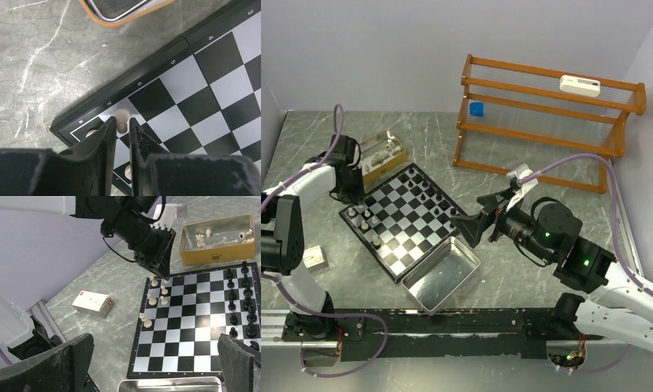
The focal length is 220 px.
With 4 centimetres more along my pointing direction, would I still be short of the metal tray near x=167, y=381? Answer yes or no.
Yes.

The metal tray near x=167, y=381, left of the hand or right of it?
Right.

